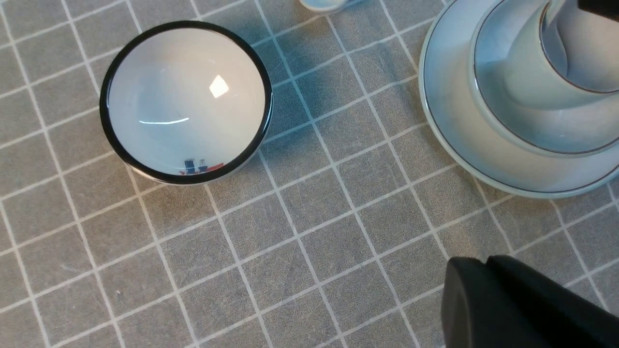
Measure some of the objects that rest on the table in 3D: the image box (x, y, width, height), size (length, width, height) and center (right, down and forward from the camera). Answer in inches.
- white bowl with black rim: [100, 21, 173, 164]; [4.3, 4.2, 2.1]; [-3.2, -1.7, 12.4] in

